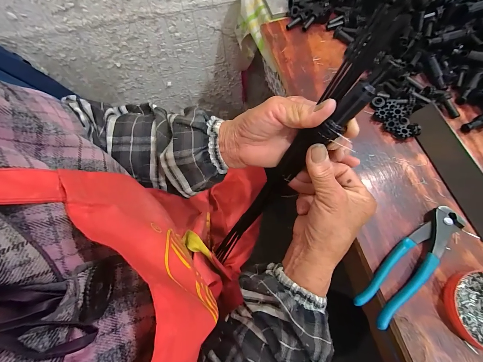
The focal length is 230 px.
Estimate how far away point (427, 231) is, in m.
0.255
